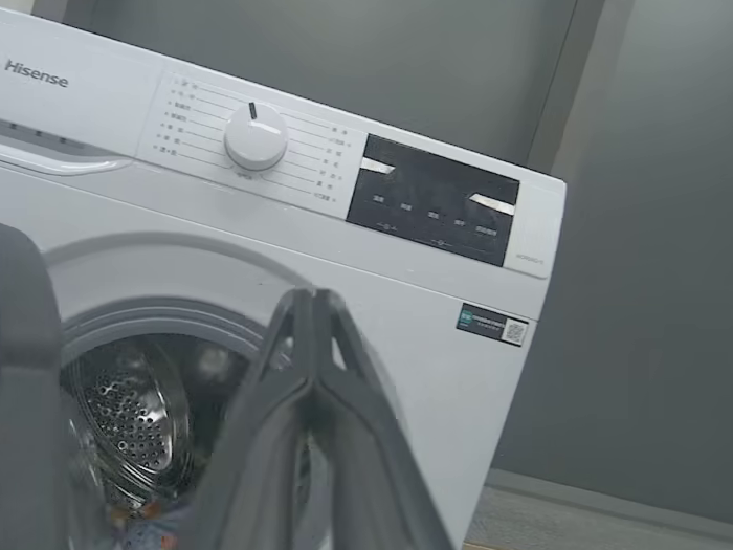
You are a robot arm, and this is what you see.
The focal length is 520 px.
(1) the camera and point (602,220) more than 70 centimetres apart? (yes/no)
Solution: yes
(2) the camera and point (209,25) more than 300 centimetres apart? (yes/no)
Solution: no
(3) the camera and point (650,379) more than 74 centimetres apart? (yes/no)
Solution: yes
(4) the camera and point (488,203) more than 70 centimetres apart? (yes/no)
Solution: no
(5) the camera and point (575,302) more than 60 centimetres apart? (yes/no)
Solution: yes
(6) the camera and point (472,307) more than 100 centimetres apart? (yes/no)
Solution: no
